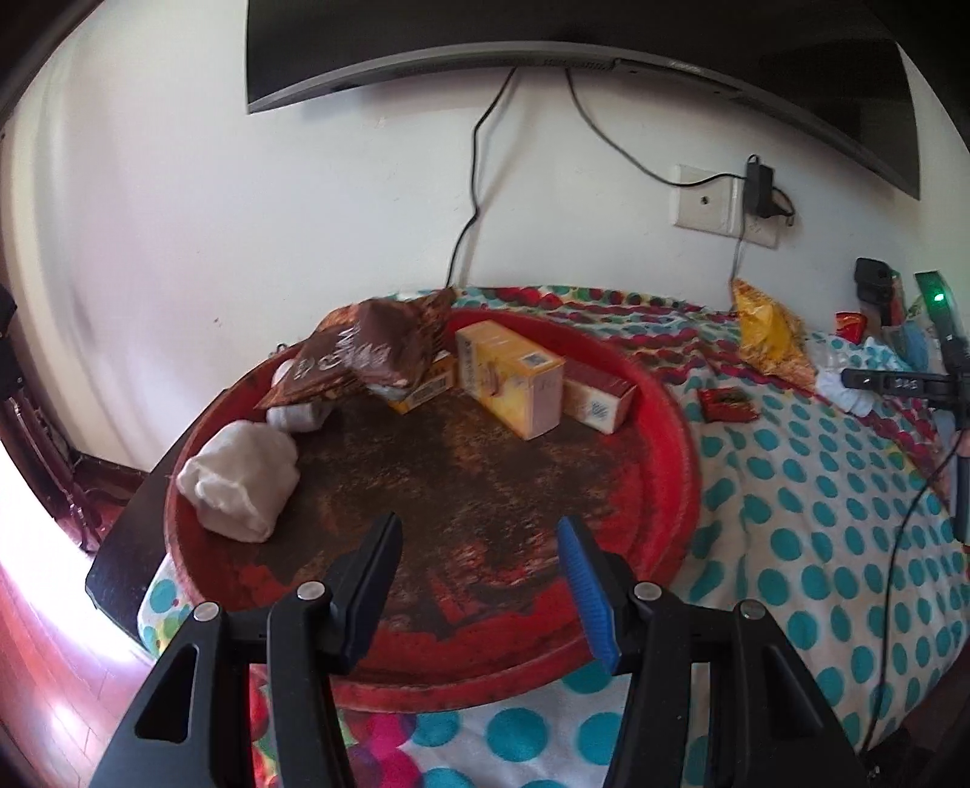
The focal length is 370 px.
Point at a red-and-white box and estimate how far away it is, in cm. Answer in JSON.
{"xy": [597, 396], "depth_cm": 24.0}
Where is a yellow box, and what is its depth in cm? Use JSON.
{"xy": [508, 374], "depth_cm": 23.4}
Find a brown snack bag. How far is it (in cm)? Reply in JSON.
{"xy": [364, 350], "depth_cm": 19.4}
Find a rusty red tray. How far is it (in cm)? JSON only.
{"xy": [666, 425], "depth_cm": 20.8}
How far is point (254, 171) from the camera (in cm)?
38.4
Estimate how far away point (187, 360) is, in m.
0.61
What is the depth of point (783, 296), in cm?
40.3
